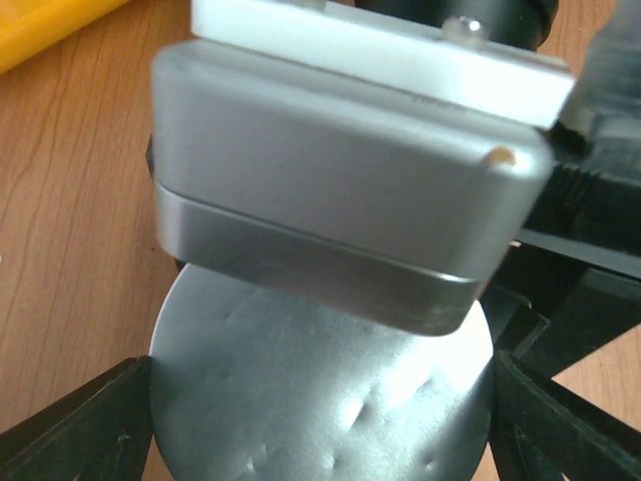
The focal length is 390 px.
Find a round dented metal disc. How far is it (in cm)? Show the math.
Location: (276, 386)
Edge pixels: (152, 373), (489, 373)
Apparent size = 489 - 152 = 337 px
Real size ~ 7.7 cm
Depth = focal length * real size / apparent size = 390 * 7.7 / 337 = 8.9 cm
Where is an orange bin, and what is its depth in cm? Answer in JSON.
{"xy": [32, 24], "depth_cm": 17.6}
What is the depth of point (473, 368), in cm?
8.7
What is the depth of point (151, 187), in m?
0.177
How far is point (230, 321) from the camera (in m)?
0.093
